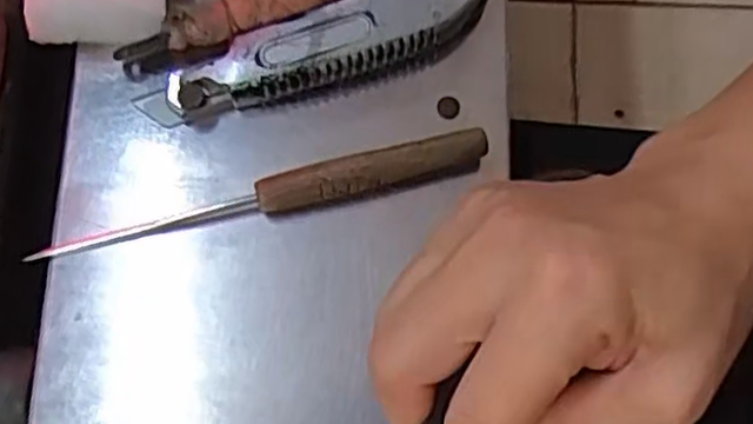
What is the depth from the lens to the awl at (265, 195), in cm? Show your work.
Edge pixels: (31, 254), (488, 149)
Actual size across the line of sight ≈ 20.2 cm
Size in the image = √((488 − 31)² + (254 − 149)²) = 469 px
Focal length ≈ 830 px
Distance = focal length × actual size / size in the image = 830 × 20.2 / 469 = 35.7 cm
